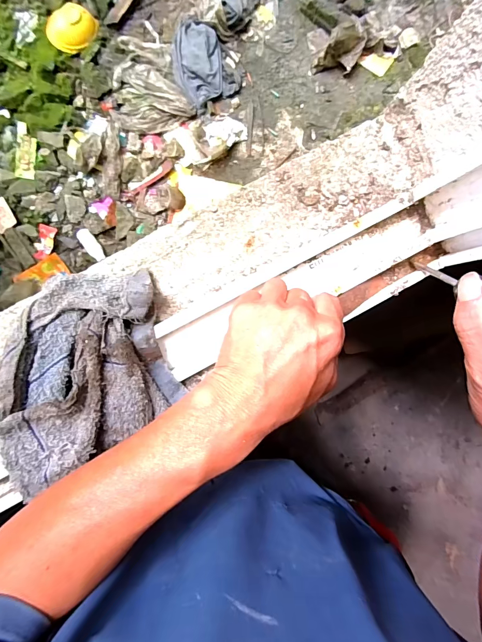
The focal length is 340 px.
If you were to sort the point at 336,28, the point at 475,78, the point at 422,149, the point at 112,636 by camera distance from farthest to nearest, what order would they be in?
1. the point at 336,28
2. the point at 422,149
3. the point at 475,78
4. the point at 112,636

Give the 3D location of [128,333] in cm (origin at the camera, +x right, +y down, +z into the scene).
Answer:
(-9.9, 1.1, 30.0)

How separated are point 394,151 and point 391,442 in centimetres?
131.2

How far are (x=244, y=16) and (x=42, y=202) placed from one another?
3.207 ft

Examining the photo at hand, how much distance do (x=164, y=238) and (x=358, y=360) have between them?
3.650ft

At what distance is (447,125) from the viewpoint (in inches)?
11.64

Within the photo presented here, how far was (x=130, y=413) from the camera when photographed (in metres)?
0.28

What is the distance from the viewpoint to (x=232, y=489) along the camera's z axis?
346 mm

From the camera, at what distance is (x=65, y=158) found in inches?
47.19

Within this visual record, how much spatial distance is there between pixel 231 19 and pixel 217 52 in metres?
0.12

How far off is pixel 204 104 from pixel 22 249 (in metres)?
0.83

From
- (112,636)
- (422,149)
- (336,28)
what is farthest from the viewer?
(336,28)

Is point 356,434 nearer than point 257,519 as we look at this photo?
No

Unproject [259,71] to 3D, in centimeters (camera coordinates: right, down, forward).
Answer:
(6.7, -90.3, 123.5)

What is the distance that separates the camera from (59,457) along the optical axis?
26.8cm

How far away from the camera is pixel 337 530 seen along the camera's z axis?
1.015 ft

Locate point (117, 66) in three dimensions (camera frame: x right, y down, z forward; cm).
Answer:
(-43.3, -89.2, 119.5)

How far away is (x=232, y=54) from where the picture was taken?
1.23 metres

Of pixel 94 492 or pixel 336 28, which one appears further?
pixel 336 28

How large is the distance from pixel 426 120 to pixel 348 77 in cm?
118.0

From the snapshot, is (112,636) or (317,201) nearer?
(112,636)

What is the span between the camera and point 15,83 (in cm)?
117.1

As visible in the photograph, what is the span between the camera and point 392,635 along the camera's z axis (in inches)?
7.99
